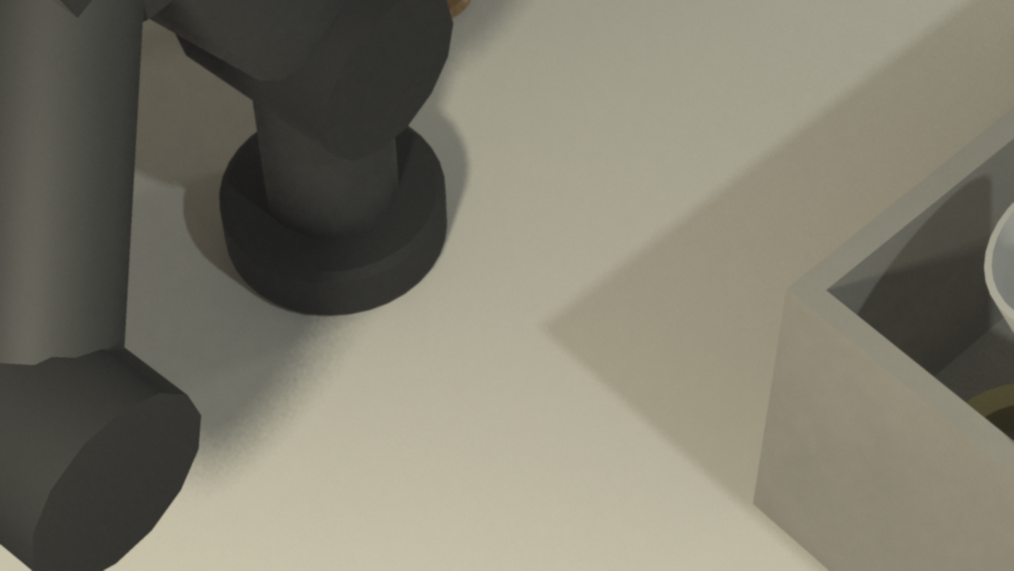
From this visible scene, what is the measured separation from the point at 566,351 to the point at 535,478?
74 millimetres

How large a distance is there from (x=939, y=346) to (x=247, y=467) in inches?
13.04

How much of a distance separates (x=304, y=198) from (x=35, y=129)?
0.922 ft

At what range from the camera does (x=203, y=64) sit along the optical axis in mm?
1045

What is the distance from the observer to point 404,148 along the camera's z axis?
114.5cm

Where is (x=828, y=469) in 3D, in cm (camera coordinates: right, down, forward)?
(13.9, 7.9, 98.6)

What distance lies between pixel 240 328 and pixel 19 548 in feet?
1.023

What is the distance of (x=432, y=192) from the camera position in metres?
1.128

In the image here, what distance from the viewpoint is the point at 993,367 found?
110.3 cm

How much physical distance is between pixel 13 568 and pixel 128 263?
9.92 inches

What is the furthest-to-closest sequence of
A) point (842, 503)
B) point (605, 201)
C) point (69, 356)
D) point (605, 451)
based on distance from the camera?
1. point (605, 201)
2. point (605, 451)
3. point (842, 503)
4. point (69, 356)

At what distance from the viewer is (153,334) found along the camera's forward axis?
1.122 metres

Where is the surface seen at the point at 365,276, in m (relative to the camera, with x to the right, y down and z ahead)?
(-0.068, -0.004, 1.102)

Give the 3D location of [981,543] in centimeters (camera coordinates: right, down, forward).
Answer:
(19.1, 10.4, 92.2)

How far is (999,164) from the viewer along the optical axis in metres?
0.978

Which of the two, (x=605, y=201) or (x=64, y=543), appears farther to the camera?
(x=605, y=201)

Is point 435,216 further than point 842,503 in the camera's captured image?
Yes

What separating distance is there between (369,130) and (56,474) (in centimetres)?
28.1

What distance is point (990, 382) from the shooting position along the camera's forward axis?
109.8cm

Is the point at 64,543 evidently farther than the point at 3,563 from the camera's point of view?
No

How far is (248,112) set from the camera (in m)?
1.205

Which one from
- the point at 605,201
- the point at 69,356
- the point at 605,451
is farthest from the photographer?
the point at 605,201

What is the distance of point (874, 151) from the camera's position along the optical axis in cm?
118.6
